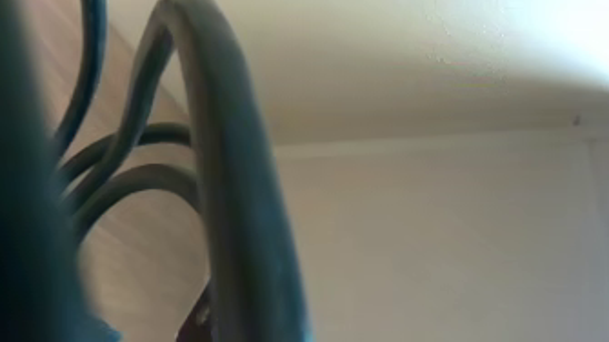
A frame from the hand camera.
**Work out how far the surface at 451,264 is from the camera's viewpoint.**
Estimated at 37.4 inches.

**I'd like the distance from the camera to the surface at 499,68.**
It's 32.7 inches away.

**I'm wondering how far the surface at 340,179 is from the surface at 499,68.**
approx 12.9 inches

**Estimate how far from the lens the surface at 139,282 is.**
It's about 29.3 inches away.

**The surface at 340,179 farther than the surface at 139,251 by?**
Around 11.2 inches, I think.

